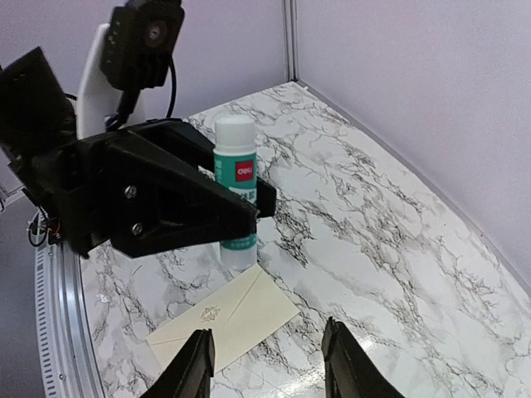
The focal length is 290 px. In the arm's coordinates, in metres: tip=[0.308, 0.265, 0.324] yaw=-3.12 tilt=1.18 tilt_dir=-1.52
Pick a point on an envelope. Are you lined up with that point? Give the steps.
Envelope: at (250, 308)
Spot straight below the gripper: (277, 389)
Offset right in the image ≈ -0.036 m
Offset up in the image ≈ 0.124 m
Image right, in the arm's axes = (cos(yaw), sin(yaw)) = (cos(-3.12), sin(-3.12)) = (-1.000, -0.022)
Image up, in the arm's axes = (-sin(yaw), cos(yaw)) = (0.022, -1.000)
Move = offset right * image right + offset up * image up = -0.036 * (-1.000, -0.022) + 0.124 * (0.022, -1.000) = (0.039, -0.123) m
Goal = tip + move = (0.308, 0.265) + (0.039, -0.123) = (0.347, 0.142) m
Length of the move = sqrt(0.039^2 + (-0.123)^2) = 0.129 m
Lined up (within 0.02 m)? 0.129 >= 0.02, so no
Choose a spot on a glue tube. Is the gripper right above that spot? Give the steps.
Glue tube: at (235, 151)
Spot straight below the gripper: (277, 389)
Offset right in the image ≈ -0.007 m
Offset up in the image ≈ 0.070 m
Image right, in the arm's axes = (cos(yaw), sin(yaw)) = (cos(-3.12), sin(-3.12)) = (-1.000, -0.022)
Image up, in the arm's axes = (-sin(yaw), cos(yaw)) = (0.022, -1.000)
Move = offset right * image right + offset up * image up = -0.007 * (-1.000, -0.022) + 0.070 * (0.022, -1.000) = (0.009, -0.070) m
Goal = tip + move = (0.308, 0.265) + (0.009, -0.070) = (0.317, 0.195) m
Length of the move = sqrt(0.009^2 + (-0.070)^2) = 0.071 m
Lined up (within 0.02 m)? 0.071 >= 0.02, so no
